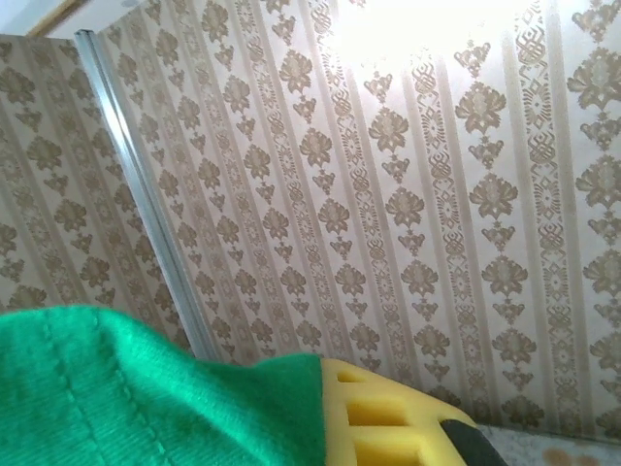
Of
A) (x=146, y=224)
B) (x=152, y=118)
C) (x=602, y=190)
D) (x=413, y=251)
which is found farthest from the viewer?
(x=146, y=224)

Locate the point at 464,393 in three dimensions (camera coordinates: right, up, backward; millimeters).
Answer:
(291, -310, -725)

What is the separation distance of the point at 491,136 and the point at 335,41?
0.943 ft

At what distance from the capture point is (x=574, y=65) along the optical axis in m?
0.477

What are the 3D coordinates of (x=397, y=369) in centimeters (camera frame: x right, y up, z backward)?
(17.4, -28.4, -78.4)

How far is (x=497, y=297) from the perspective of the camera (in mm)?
630

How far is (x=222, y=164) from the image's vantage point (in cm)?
81.9

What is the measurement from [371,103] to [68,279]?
2.333 feet

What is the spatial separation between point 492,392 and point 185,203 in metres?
0.772

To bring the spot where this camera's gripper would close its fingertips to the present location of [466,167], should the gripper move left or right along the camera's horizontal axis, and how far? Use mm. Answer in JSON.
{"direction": "right", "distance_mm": 235}

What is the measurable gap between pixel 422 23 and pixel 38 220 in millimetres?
797

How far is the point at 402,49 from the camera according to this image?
1.858 ft

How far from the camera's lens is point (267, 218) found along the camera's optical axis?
2.664 ft

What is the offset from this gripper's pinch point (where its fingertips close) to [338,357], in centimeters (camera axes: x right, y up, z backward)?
(5.5, -24.6, -76.1)

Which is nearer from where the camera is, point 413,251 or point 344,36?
point 344,36

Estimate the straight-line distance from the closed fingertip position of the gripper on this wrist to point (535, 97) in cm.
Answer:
55.7

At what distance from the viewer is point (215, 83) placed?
75.1 cm

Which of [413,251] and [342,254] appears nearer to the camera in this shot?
[413,251]

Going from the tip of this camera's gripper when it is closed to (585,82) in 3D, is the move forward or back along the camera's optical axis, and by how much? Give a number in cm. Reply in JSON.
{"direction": "forward", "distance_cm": 38.4}

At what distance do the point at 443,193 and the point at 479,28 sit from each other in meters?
0.239

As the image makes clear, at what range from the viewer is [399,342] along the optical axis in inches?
29.81

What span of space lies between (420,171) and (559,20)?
10.21 inches

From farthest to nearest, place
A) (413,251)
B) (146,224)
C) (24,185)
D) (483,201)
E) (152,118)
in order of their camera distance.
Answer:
(146,224), (152,118), (24,185), (413,251), (483,201)

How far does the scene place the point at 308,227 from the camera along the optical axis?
769 millimetres

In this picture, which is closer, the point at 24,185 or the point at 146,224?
the point at 24,185

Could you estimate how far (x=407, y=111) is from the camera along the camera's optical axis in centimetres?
59.5

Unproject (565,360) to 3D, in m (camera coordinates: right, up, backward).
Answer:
(0.411, -0.209, -0.611)
